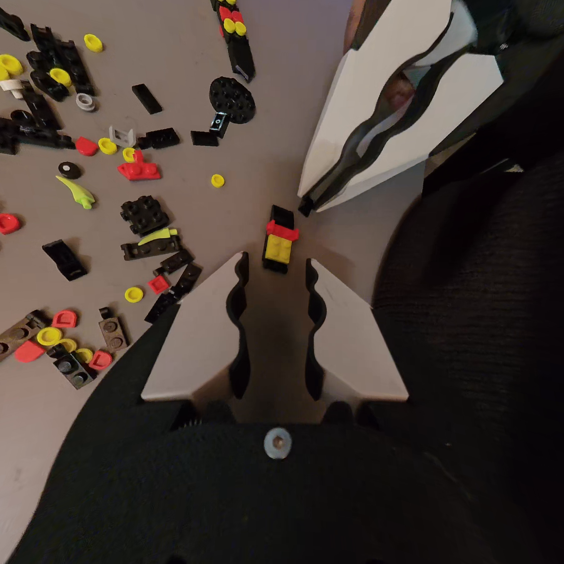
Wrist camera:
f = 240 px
**How far do you reckon the table at 274,91 is from the point at 481,251? Report lengths in mm. Return JSON.**
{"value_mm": 195}

**Roughly how far is the point at 278,256 from the point at 261,83 in the actual scene? Report lengths in mm. Return JSON.**
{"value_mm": 139}

**How far back from the lens is the point at 247,93? Report lengths in mm. Return JSON.**
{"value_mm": 168}

